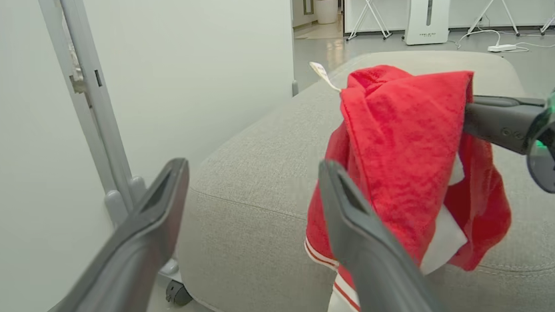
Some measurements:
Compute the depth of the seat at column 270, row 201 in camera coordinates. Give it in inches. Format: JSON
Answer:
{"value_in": 17.3}
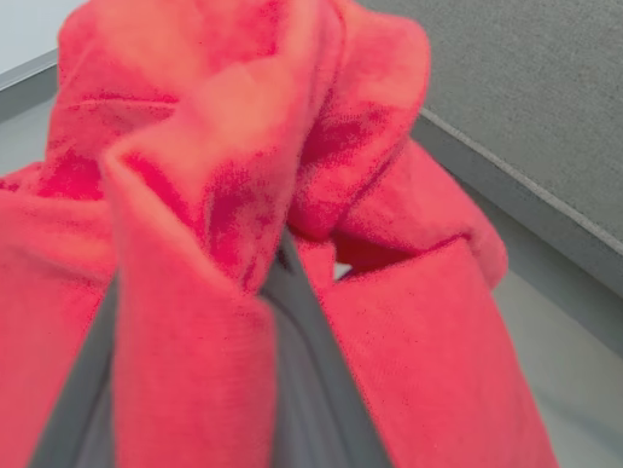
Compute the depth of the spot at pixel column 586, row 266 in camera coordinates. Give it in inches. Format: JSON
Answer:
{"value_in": 20.2}
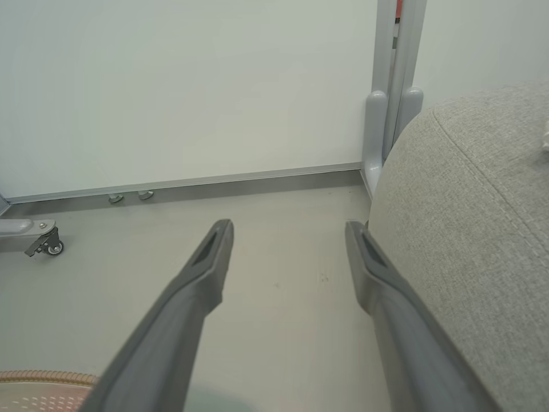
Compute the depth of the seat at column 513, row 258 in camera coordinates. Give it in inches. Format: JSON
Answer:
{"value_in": 5.4}
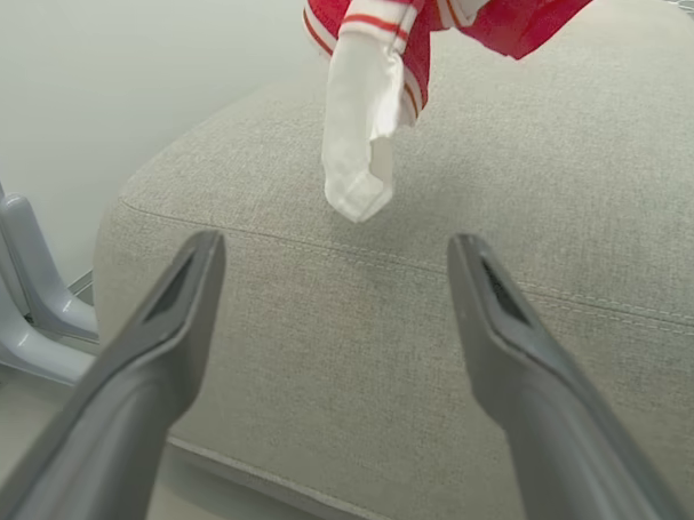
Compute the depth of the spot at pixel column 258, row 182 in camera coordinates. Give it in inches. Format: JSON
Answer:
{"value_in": 15.7}
